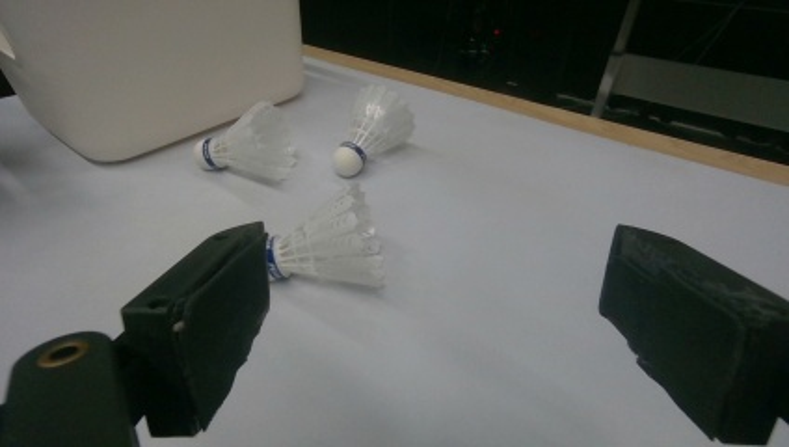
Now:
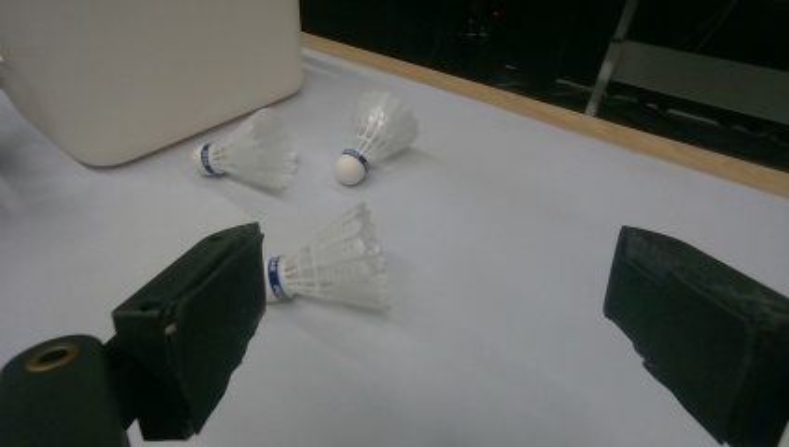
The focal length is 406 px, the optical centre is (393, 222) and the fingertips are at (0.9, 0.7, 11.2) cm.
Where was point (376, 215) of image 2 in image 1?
[372, 200]
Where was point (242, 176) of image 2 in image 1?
[242, 168]
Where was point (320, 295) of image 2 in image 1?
[315, 273]
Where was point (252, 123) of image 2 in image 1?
[251, 114]
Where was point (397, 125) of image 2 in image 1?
[393, 119]
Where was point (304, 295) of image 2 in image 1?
[299, 274]
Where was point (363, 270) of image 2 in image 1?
[356, 244]
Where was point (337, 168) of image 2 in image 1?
[335, 160]
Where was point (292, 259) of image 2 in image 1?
[287, 238]
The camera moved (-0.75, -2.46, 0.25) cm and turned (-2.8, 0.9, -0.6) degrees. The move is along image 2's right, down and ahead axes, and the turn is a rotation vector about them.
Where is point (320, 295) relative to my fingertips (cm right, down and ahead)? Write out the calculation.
In image 1: (315, 273)
Lens distortion: small
With the camera's turn undone = (315, 273) rotated by (2.8, -0.9, 0.6) degrees = (308, 252)
Shift in y = 252 - 295 = -43 px
Pixels from centre = 252 - 222 = 30 px
Depth = (focal length · move down - pixels from centre · move ahead) / shift = (406 · (-2.46) - 30 · 0.25) / (-43) = (-998.76 - 7.5) / (-43) = -1006.26 / (-43) = 23.4 cm
Right of the camera = (x - centre x) · depth / focal length = (320 - 393) · 23.4 / 406 = -4.2 cm
Down from the camera = (y - centre y) · depth / focal length = (295 - 222) · 23.4 / 406 = 4.2 cm
From the fingertips = (right, down, depth) - fingertips = (-4.2, 4.2, 23.4) - (0.9, 0.7, 11.2) = (-5.1, 3.5, 12.2) cm
Would the fingertips close on that exact spot? no
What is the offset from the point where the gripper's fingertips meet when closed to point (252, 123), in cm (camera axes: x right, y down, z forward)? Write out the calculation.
In image 1: (251, 114)
Lens distortion: small
With the camera's turn undone = (251, 114) rotated by (2.8, -0.9, 0.6) degrees = (243, 90)
Shift in y = 90 - 123 = -33 px
Pixels from centre = 90 - 222 = -132 px
Depth = (focal length · move down - pixels from centre · move ahead) / shift = (406 · (-2.46) - (-132) · 0.25) / (-33) = (-998.76 - (-33)) / (-33) = -965.76 / (-33) = 29.3 cm
Right of the camera = (x - centre x) · depth / focal length = (252 - 393) · 29.3 / 406 = -10.2 cm
Down from the camera = (y - centre y) · depth / focal length = (123 - 222) · 29.3 / 406 = -7.1 cm
From the fingertips = (right, down, depth) - fingertips = (-10.2, -7.1, 29.3) - (0.9, 0.7, 11.2) = (-11.1, -7.8, 18.1) cm
Would the fingertips close on that exact spot? no
